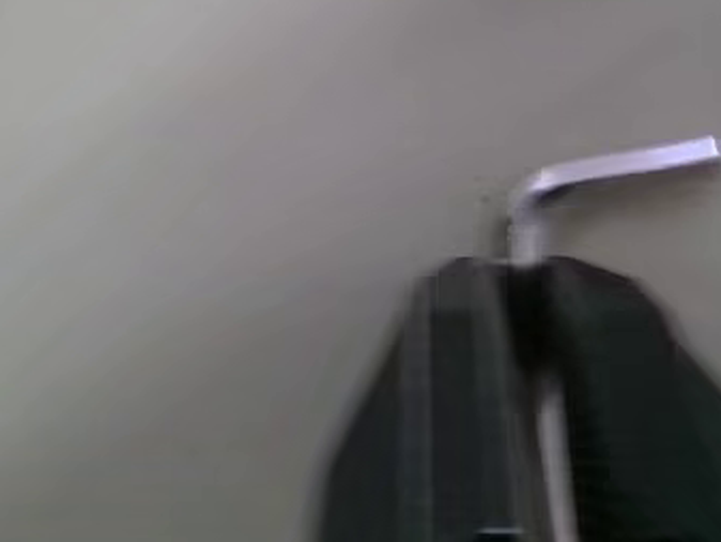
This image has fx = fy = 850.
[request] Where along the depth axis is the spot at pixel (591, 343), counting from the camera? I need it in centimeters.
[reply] 7.4 cm.
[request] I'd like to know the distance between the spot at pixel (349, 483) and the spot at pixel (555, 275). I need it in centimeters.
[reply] 3.3 cm.
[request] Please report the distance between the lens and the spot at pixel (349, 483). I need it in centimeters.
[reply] 6.6 cm.
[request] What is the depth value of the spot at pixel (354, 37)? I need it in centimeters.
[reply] 11.0 cm.
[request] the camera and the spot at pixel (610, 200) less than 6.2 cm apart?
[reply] No.
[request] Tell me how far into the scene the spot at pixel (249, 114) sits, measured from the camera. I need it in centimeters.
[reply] 11.1 cm.
